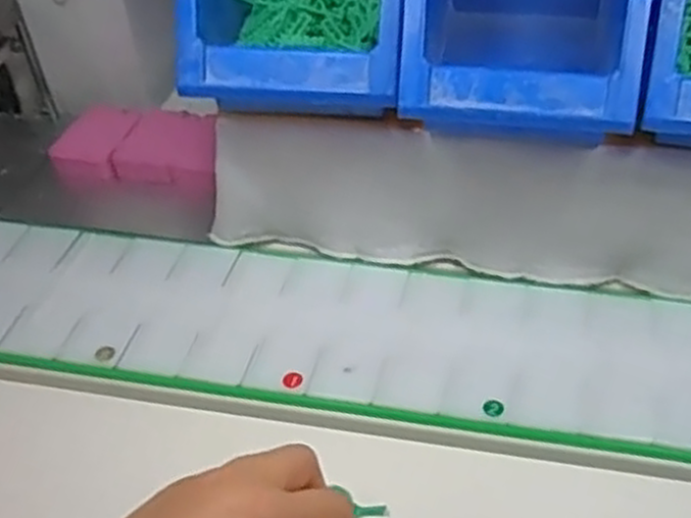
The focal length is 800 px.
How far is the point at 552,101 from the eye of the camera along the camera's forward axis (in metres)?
0.422

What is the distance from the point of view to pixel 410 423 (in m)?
0.438

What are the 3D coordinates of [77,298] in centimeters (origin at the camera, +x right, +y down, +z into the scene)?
(-16.8, 2.7, 52.0)

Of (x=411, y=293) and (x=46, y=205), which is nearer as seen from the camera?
(x=411, y=293)

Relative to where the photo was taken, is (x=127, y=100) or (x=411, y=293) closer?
(x=411, y=293)

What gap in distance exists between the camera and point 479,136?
46.7 centimetres

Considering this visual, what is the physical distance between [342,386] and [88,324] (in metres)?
0.165

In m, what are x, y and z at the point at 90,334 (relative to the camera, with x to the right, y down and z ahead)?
(-0.153, 0.048, 0.494)

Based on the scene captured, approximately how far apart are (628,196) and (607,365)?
104 mm

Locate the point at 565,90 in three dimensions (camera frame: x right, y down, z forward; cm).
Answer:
(11.4, -8.6, 42.1)

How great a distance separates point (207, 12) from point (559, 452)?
1.030 ft

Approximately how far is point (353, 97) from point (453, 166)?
7.6 cm

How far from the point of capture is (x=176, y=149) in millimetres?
640

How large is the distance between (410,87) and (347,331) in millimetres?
145

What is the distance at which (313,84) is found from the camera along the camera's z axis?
0.453 metres

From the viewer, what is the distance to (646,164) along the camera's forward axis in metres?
0.459

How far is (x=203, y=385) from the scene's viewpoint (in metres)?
0.465

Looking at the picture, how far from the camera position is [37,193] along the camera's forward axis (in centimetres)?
63.9

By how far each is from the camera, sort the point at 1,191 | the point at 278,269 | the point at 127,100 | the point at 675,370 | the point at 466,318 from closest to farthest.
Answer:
the point at 675,370, the point at 466,318, the point at 278,269, the point at 1,191, the point at 127,100

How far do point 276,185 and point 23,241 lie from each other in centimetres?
18.4

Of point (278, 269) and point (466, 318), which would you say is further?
point (278, 269)

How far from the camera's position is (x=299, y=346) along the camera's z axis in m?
0.476

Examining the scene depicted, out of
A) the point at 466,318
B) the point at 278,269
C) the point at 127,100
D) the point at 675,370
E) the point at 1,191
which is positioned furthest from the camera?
the point at 127,100
